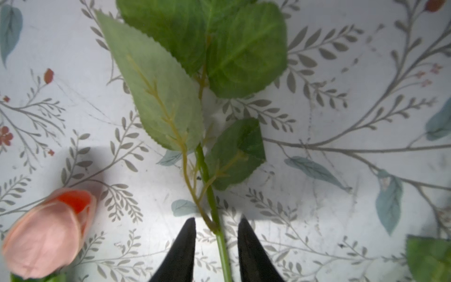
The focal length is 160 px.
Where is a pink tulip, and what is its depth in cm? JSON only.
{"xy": [43, 244], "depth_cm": 7.8}
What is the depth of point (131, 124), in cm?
9.7
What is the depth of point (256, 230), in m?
0.10
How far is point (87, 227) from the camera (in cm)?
9.1
